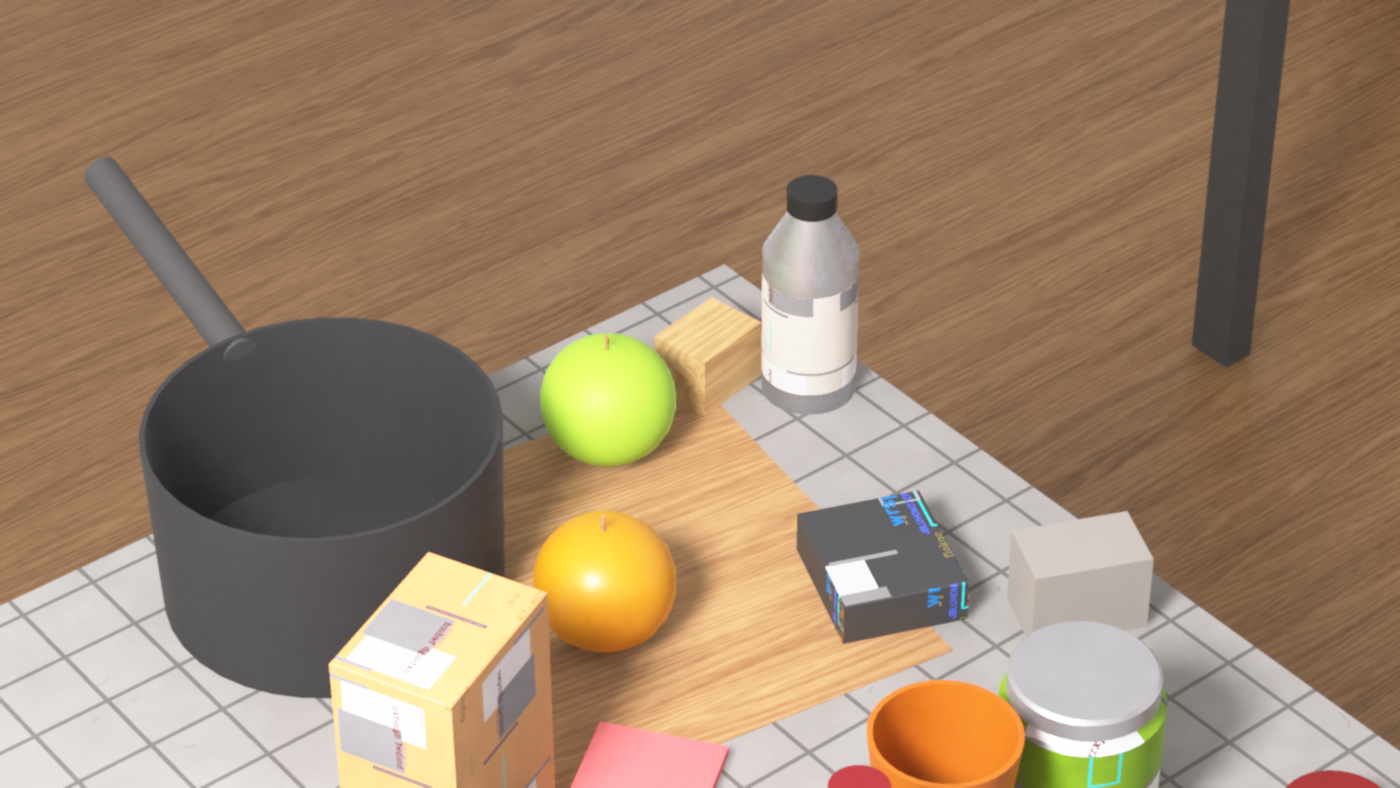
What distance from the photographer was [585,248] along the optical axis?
3.63 metres

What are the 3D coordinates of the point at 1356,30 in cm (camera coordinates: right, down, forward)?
(72.4, -40.1, 395.2)

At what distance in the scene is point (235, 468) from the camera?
6.843ft

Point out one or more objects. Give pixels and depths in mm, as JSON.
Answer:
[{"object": "block", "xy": [1080, 573], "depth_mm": 1977}]

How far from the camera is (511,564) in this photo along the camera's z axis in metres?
2.06

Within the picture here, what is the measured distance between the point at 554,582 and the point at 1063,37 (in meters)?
2.10

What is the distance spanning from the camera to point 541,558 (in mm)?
1976

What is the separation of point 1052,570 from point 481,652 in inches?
14.48

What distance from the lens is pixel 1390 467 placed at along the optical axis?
3.35m

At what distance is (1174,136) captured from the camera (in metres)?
3.79

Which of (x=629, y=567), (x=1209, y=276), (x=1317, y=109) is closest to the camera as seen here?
(x=629, y=567)

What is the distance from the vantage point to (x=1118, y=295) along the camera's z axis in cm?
356.3

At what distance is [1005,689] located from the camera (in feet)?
6.08

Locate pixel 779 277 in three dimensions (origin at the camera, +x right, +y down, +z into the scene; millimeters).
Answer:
(47, -69, 2115)

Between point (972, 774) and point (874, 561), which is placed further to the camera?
point (874, 561)

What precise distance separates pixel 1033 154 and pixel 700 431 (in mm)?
1666

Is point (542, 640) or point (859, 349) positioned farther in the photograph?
point (859, 349)

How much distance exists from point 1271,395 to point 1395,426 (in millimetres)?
121
